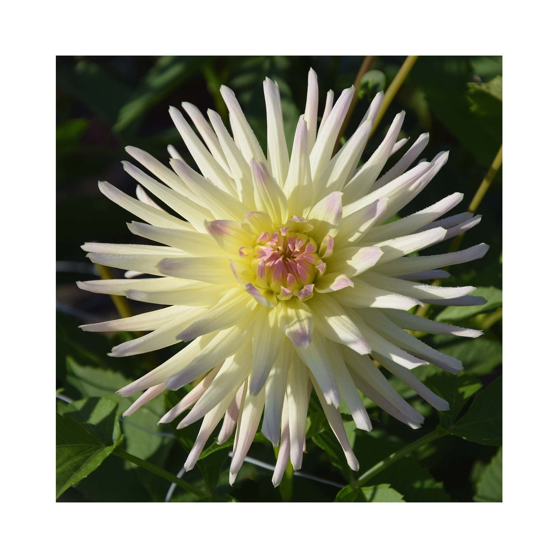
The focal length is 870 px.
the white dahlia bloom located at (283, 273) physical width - 0.142 m
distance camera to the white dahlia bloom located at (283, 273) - 0.304 m
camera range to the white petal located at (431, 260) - 0.305 m
